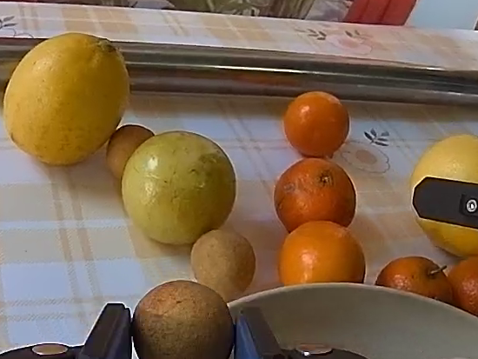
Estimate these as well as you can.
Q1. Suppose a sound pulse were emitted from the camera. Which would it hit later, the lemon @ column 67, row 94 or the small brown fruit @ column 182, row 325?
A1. The lemon

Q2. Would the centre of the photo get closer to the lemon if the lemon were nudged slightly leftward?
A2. No

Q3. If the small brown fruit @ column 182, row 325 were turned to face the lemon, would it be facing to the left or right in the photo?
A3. Left

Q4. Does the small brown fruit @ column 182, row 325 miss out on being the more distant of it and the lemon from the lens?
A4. Yes

